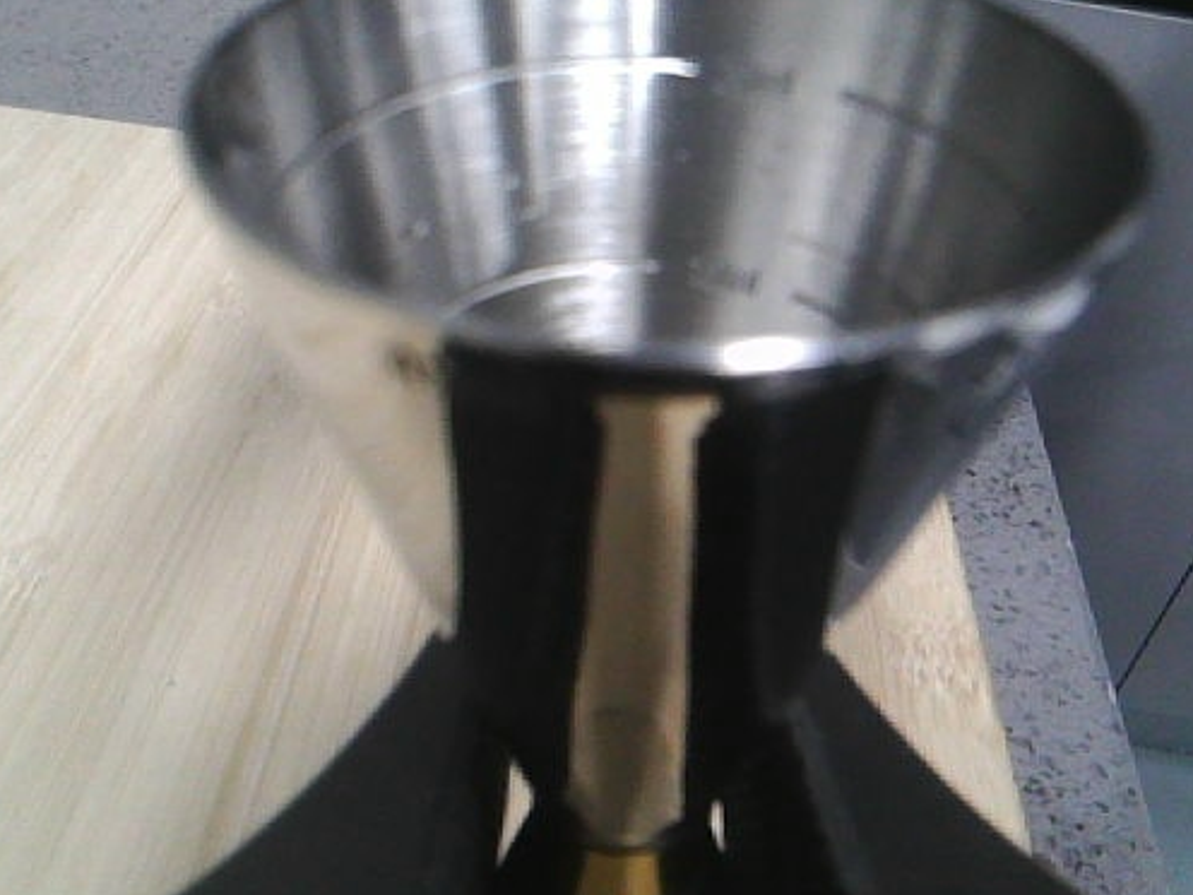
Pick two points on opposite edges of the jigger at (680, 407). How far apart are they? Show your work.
Real size ~ 4.8 cm
Edges: (383, 518), (1127, 242)
Apparent size = sqrt((1127 - 383)**2 + (518 - 242)**2) = 794 px
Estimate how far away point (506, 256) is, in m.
0.108
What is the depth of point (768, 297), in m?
0.111
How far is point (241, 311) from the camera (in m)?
0.261
